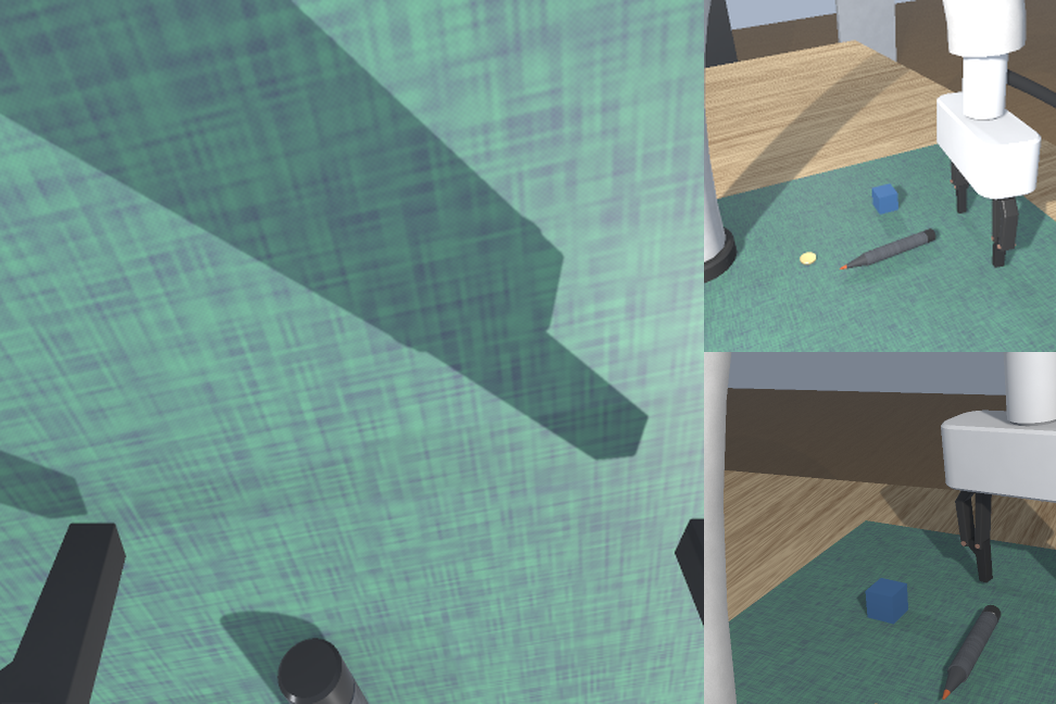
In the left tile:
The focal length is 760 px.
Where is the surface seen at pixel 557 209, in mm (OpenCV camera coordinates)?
(29, -20, 109)

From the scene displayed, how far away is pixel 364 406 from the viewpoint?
0.430ft

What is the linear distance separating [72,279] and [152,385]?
0.023 metres

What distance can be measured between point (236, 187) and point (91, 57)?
0.077ft

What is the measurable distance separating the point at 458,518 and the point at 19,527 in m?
0.085

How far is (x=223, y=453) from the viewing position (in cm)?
13.6

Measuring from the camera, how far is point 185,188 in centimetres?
10.2

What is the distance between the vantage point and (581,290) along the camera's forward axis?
4.67 inches

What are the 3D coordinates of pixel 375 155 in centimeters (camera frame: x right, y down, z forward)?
(0.3, -2.6, 10.1)

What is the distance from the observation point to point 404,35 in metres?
0.092

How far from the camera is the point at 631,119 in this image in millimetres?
101

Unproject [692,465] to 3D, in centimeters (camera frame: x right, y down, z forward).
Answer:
(6.6, 2.2, 14.9)

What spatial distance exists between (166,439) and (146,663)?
77mm

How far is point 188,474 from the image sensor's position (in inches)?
5.45

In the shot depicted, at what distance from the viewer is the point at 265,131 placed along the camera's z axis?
9.8 cm

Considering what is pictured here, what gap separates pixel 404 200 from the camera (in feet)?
0.348
